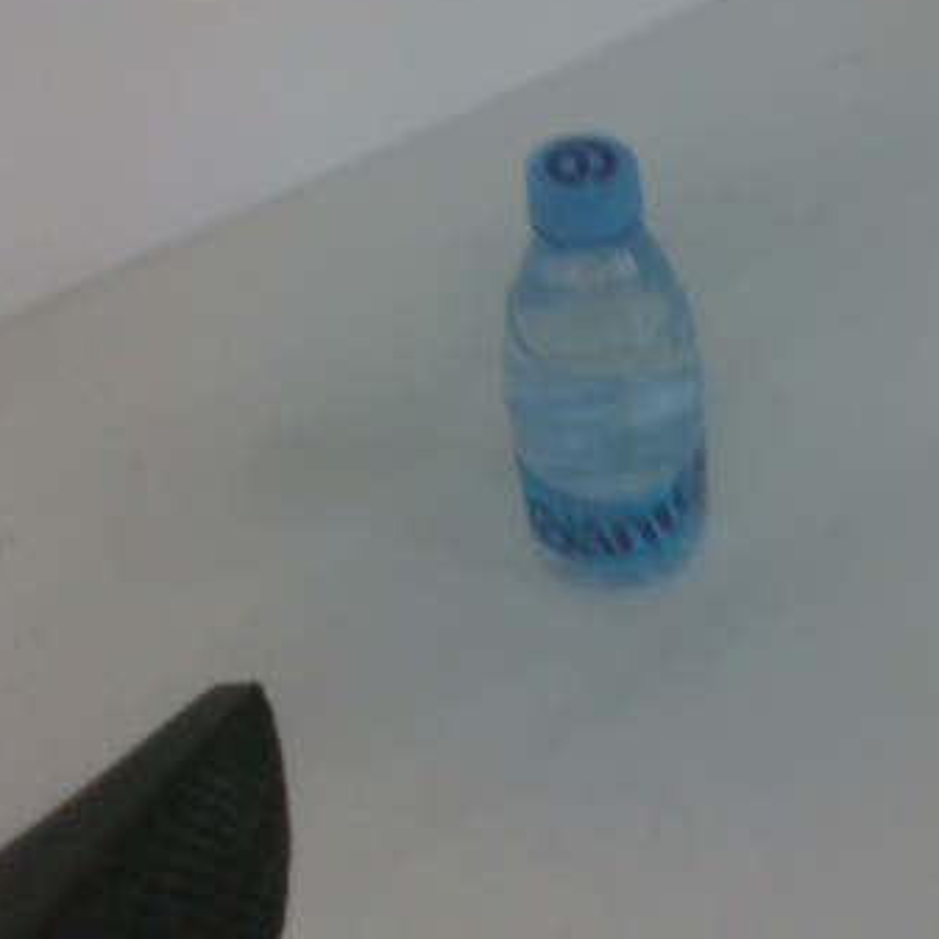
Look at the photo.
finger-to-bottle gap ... 22 cm
